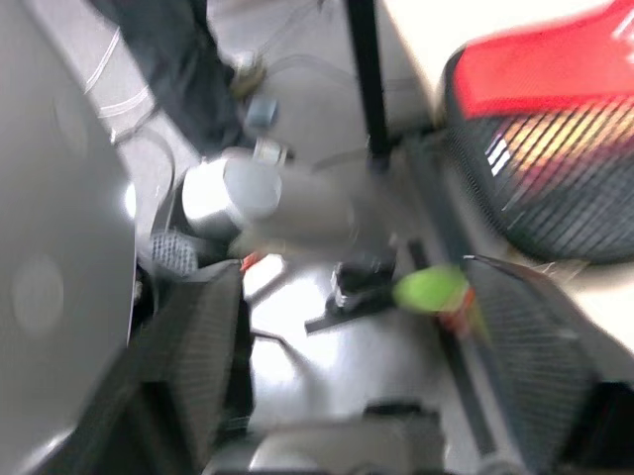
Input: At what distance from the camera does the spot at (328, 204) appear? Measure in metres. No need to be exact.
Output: I'd estimate 0.42 metres.
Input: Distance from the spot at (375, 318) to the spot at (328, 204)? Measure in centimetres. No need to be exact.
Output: Somewhere around 58 centimetres.
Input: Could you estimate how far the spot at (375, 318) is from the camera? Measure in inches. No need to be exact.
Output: It's 37 inches away.
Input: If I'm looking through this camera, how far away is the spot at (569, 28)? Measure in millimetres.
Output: Depth: 193 millimetres.
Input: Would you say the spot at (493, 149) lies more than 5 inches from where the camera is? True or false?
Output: True
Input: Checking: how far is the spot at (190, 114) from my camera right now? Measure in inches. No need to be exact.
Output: It's roughly 34 inches from the lens.
